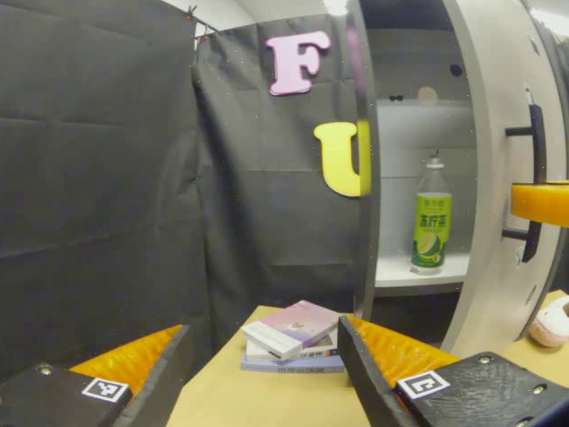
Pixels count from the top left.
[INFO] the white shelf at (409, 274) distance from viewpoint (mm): 482
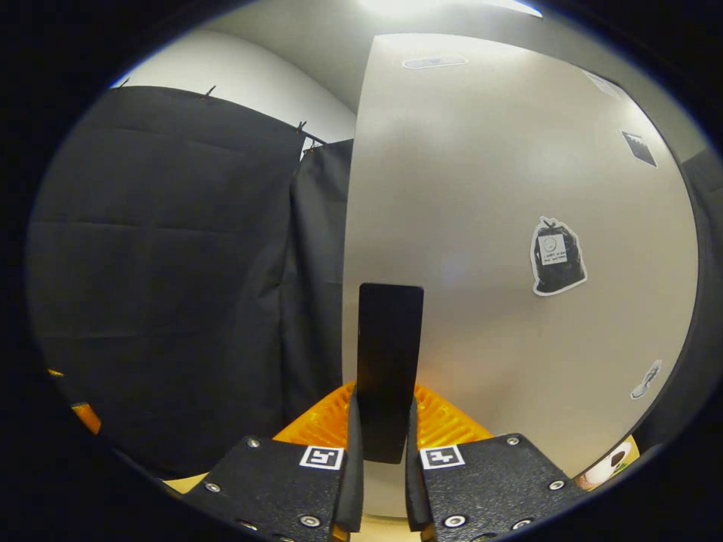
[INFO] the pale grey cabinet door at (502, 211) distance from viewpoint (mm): 130
